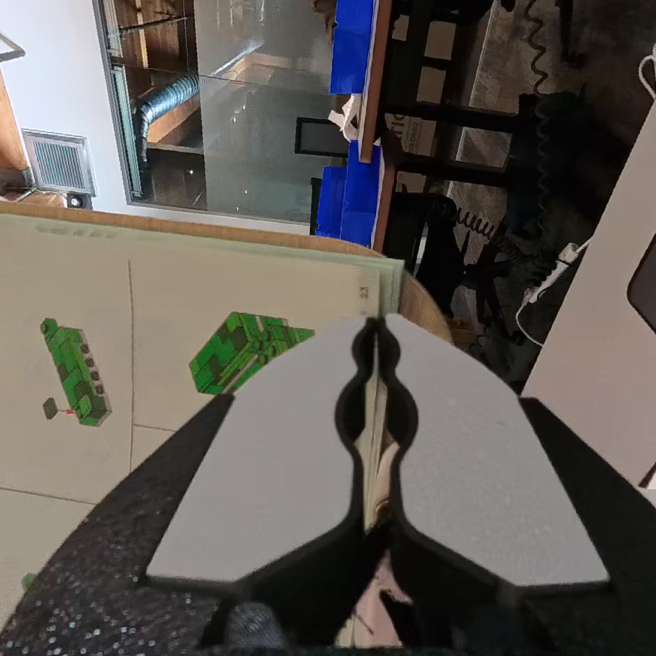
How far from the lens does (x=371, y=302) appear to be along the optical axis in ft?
0.481

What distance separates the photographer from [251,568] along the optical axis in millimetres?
64

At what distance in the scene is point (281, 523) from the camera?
7.0cm

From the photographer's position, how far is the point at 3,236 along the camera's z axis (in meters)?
0.181

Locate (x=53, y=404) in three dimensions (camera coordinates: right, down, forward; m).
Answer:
(-0.097, 0.029, 0.182)

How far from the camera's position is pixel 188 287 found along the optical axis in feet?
0.536

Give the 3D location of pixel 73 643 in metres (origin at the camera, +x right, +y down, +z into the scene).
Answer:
(-0.029, 0.037, 0.057)

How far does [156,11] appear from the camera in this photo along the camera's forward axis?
11.184 feet

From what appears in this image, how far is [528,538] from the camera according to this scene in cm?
6.5

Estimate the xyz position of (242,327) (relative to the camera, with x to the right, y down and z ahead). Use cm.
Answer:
(-2.6, 0.1, 16.0)

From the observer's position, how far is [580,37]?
1.850 meters

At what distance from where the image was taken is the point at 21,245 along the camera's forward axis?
0.180 metres
